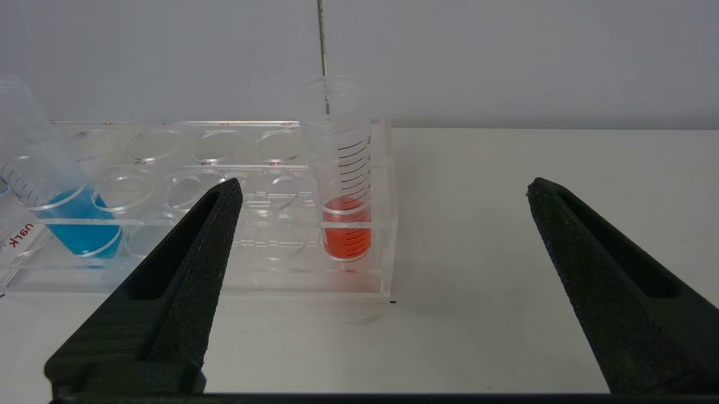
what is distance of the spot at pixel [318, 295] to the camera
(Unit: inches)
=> 9.6 in
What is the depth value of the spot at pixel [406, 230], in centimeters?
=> 27.5 cm
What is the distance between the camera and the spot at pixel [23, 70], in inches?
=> 12.3 in
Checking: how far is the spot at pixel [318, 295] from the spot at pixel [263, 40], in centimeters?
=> 20.5 cm
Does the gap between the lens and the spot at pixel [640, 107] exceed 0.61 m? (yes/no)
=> No
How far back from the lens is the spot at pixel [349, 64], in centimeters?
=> 30.6 cm
